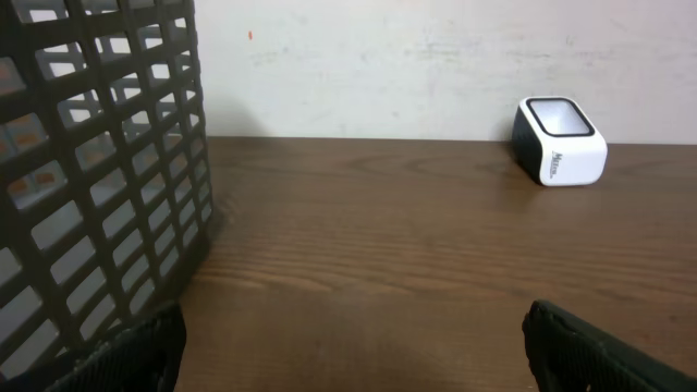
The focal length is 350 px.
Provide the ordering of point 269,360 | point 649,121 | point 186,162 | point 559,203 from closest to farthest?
point 269,360 < point 186,162 < point 559,203 < point 649,121

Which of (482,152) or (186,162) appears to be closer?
(186,162)

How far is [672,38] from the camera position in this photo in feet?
1.664

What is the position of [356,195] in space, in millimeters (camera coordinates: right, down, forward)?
(7, -1, 459)

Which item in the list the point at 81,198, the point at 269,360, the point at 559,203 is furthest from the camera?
the point at 559,203

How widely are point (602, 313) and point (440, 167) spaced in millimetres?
281

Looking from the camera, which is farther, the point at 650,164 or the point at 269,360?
the point at 650,164

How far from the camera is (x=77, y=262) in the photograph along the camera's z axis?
0.189 m

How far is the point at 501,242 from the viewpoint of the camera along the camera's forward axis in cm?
37.7

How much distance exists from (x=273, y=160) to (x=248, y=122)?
12.0 centimetres

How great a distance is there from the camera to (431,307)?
0.998 ft

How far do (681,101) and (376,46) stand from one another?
0.490 metres

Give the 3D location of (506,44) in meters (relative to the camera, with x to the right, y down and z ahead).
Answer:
(0.233, -0.229, 0.527)

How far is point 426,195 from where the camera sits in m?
0.457

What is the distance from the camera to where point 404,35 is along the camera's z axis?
529 millimetres

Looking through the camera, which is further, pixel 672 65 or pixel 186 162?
pixel 672 65

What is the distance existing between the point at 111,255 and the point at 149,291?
0.061 meters

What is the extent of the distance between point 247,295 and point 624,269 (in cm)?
36.0

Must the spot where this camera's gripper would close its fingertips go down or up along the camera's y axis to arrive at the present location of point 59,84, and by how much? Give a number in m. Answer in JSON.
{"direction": "up", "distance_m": 0.086}

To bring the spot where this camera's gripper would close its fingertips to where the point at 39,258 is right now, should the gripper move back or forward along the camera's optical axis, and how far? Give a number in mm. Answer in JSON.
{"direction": "forward", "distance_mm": 69}

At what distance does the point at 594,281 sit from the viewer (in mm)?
328

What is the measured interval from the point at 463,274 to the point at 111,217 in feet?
0.949

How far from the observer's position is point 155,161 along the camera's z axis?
24.4cm

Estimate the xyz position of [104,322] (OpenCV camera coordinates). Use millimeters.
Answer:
(-151, 77, 214)

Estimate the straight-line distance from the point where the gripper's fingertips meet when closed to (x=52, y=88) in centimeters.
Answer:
17.2

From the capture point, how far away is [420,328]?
0.287 meters

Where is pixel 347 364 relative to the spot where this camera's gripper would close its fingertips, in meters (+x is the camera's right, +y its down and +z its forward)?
(-0.002, 0.090, 0.166)
